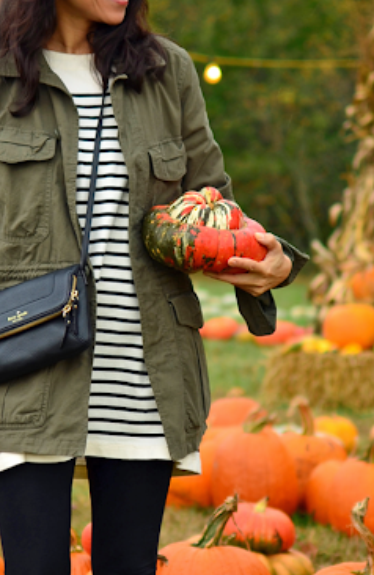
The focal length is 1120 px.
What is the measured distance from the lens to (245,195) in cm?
2786

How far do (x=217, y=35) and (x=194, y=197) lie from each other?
25.8m

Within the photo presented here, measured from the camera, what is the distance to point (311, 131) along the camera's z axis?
2679 cm

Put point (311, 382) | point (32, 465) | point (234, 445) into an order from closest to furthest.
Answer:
1. point (32, 465)
2. point (234, 445)
3. point (311, 382)

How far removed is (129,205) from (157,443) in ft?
1.47

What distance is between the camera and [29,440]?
1959 millimetres

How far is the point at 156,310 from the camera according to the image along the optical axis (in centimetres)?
209

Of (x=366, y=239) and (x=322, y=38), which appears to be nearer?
(x=366, y=239)

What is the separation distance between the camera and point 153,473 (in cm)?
209

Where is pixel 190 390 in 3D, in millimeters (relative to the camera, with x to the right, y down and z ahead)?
(7, 196, 2128)

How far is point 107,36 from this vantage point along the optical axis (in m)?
2.17

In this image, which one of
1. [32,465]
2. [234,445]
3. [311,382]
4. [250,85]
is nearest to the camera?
[32,465]

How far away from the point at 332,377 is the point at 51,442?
5.35 meters

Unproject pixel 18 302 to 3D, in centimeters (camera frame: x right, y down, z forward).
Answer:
(-30, 3, 198)

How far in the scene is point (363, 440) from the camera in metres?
6.20

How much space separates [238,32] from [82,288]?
85.4 ft

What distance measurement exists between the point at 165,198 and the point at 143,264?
158mm

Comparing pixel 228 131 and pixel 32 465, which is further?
pixel 228 131

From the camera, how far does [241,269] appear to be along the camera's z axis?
6.81ft

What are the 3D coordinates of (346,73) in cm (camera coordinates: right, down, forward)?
(377, -508, 2661)

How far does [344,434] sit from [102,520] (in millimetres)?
3545

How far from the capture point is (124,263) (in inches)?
82.7

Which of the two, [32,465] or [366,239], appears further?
[366,239]
